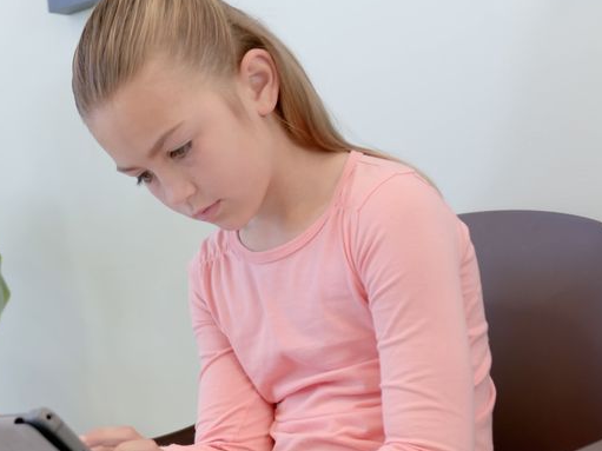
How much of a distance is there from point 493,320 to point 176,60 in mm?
499

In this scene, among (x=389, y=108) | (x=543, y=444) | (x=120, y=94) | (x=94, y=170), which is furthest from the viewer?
(x=94, y=170)

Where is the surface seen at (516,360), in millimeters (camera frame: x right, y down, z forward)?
(237, 150, 1349)

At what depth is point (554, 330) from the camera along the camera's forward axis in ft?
4.36

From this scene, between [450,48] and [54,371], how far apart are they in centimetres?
90

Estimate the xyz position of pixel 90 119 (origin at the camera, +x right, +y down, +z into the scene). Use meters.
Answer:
(-0.20, -0.10, 1.14)

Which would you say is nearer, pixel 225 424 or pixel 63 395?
pixel 225 424

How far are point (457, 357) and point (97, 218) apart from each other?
1.01 meters

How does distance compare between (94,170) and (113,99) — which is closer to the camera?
(113,99)

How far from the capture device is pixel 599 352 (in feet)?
4.22

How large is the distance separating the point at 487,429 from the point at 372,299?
0.18m

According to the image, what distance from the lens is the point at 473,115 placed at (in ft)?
5.08

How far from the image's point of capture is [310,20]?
1700 millimetres

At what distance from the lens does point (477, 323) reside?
1181 mm

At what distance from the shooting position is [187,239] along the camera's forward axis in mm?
1830

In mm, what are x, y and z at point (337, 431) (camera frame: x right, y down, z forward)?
(35, 198, 1158)

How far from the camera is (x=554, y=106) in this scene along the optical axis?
1486mm

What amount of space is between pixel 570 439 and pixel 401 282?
344mm

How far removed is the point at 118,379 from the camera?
1933mm

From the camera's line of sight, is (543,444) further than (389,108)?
No

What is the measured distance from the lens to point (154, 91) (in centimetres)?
110

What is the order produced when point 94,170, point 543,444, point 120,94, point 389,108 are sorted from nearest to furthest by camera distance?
point 120,94 → point 543,444 → point 389,108 → point 94,170

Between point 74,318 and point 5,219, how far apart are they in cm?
23
